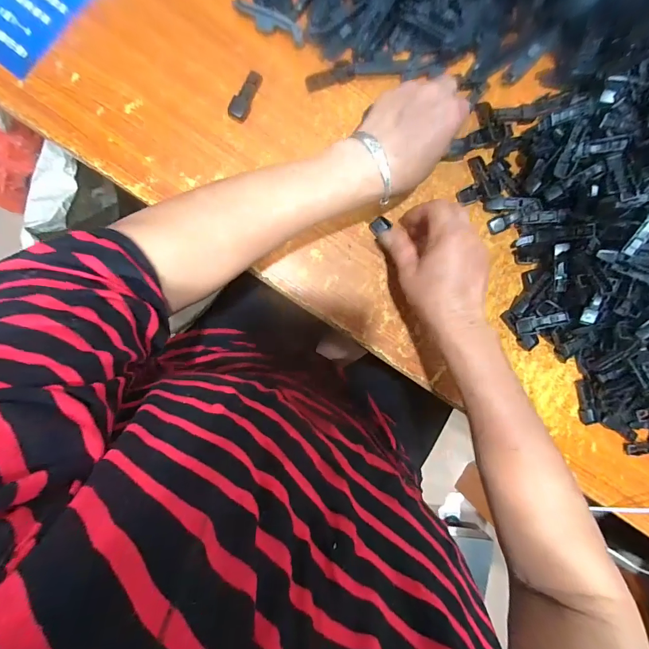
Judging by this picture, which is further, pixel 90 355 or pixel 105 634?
pixel 90 355

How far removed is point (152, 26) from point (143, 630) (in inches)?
18.88

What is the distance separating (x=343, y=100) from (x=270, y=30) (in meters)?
0.099

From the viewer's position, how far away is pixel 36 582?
4.43 inches

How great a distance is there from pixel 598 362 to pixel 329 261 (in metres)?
0.305

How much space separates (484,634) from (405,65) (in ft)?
1.553

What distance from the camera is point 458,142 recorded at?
1.183ft

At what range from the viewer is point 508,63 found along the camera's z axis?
1.264 ft

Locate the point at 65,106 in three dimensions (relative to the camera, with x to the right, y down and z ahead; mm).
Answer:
(-252, -212, 347)

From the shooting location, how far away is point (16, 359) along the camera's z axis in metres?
0.151

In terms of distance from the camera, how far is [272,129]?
14.64 inches

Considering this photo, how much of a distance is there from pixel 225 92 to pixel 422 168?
222 mm

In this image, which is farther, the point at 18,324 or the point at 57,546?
the point at 18,324

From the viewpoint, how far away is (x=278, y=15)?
0.363m

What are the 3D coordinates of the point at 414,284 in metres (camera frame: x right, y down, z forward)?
(0.080, -0.035, 0.318)

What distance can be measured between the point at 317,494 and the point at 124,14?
1.565ft

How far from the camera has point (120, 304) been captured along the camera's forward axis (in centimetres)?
21.1

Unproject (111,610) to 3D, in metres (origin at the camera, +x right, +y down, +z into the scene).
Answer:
(-0.072, 0.097, 0.121)

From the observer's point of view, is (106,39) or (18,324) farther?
(106,39)

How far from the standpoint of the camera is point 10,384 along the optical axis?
0.144 meters

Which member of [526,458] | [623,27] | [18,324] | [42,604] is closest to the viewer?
[42,604]

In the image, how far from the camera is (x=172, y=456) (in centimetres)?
18.0

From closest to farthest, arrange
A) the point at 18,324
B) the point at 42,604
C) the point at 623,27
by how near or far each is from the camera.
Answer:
the point at 42,604, the point at 18,324, the point at 623,27
